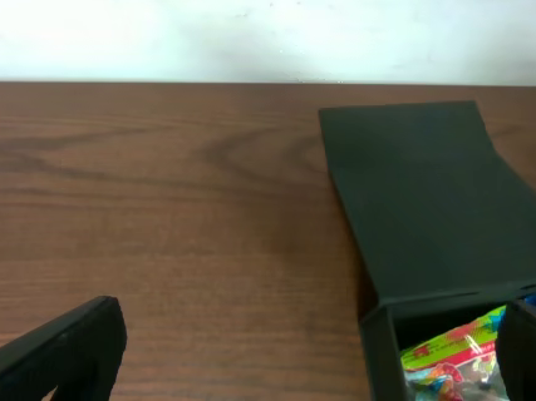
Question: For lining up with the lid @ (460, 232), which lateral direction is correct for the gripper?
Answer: right

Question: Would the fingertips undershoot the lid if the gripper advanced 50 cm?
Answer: no

